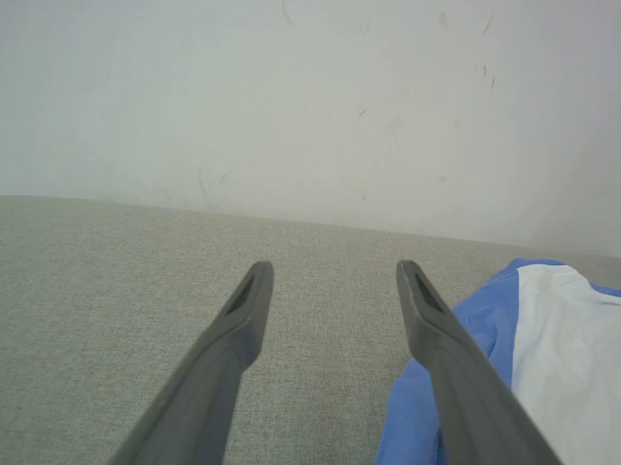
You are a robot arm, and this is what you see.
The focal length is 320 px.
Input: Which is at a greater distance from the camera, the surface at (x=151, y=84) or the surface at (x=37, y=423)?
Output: the surface at (x=151, y=84)
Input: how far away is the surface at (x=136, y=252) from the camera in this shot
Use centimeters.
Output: ~31.2 centimetres
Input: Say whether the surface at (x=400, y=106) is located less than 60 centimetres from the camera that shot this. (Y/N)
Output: Y
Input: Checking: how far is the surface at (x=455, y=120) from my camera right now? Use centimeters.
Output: ~46.1 centimetres
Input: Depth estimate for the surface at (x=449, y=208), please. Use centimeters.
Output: ~54.6 centimetres
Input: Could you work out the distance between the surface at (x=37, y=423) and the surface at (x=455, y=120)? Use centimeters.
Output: ~53.6 centimetres
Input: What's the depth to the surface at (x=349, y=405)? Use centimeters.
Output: ~18.9 centimetres
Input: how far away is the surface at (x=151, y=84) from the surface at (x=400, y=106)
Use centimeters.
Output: ~35.4 centimetres
